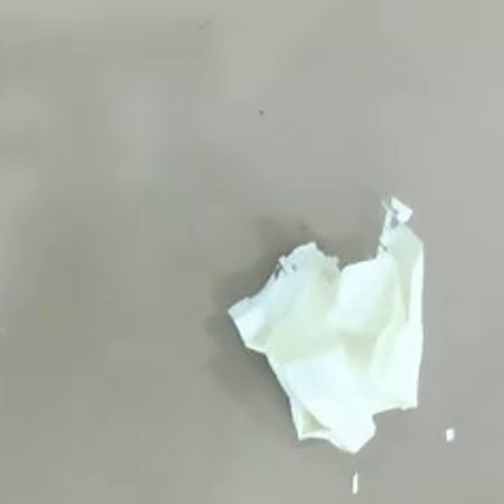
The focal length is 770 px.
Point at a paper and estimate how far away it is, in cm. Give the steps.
Position in the image: (337, 330)
Edge pixels: (279, 377), (422, 294)
Size in the image = √((422 - 279)² + (377 - 294)²) = 165 px
Real size ≈ 6.3 cm
Depth = focal length × real size / size in the image = 770 × 6.3 / 165 = 29.4 cm
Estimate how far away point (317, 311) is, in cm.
27.8
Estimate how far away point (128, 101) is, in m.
0.260
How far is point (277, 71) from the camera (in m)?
0.263
